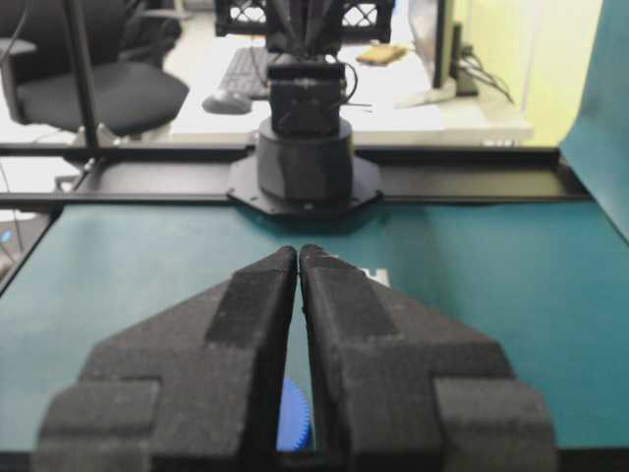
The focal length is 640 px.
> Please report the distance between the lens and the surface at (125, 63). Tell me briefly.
Measured from the camera, the surface at (125, 63) is 205.4 cm away.
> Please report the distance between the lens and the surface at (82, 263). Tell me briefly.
Measured from the camera, the surface at (82, 263) is 68.6 cm away.
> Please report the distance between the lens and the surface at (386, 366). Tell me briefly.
Measured from the camera, the surface at (386, 366) is 8.5 cm away.
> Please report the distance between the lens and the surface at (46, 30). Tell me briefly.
Measured from the camera, the surface at (46, 30) is 183.1 cm away.
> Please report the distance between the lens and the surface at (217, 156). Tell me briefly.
Measured from the camera, the surface at (217, 156) is 91.6 cm away.
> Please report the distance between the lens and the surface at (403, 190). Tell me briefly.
Measured from the camera, the surface at (403, 190) is 84.3 cm away.
